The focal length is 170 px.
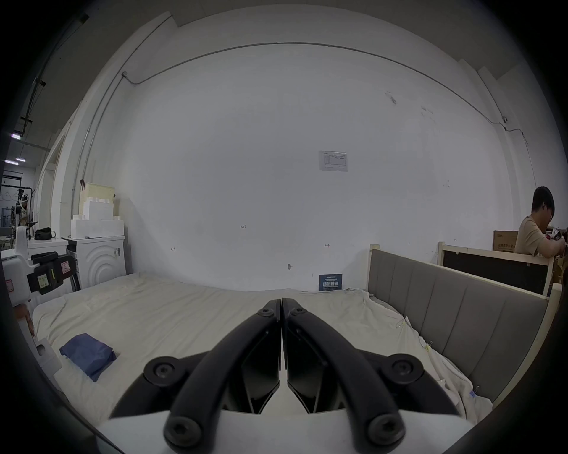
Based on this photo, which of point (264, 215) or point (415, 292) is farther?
point (264, 215)

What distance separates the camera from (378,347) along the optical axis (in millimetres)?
455

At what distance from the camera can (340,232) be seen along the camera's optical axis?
46.48 inches

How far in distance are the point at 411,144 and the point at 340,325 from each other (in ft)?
5.336

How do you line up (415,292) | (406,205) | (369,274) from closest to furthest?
(415,292), (369,274), (406,205)

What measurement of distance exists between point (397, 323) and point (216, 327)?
31.86 inches

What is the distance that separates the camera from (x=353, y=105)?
3.841 feet

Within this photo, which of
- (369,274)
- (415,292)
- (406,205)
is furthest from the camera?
(406,205)

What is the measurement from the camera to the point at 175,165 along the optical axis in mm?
1212

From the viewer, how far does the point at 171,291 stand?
934 millimetres

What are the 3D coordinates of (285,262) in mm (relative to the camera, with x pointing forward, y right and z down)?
(1190, 5, 252)

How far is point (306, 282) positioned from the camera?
1.184 m

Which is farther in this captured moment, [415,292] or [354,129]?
[354,129]

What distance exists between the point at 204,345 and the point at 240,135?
1.382 metres

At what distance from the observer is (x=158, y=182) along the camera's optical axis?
1.219 metres

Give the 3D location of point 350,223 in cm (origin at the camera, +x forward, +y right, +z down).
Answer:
(117.8, 48.7, -3.1)

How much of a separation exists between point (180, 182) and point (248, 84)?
3.636ft

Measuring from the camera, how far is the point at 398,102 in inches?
45.42

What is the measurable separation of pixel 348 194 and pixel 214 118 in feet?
4.283

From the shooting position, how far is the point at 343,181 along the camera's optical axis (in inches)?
46.43

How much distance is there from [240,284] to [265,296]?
0.256m

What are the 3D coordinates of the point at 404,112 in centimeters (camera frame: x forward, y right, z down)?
(115.1, 123.3, -118.1)
